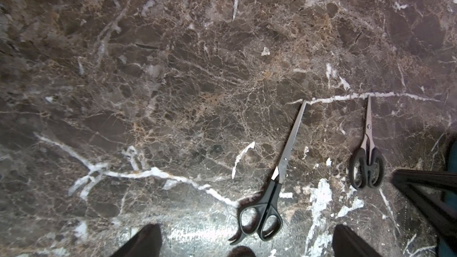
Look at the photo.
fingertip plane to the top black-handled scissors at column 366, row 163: 0.143 m
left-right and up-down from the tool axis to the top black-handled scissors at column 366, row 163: right 0.162 m and down 0.065 m
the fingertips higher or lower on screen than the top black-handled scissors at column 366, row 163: lower
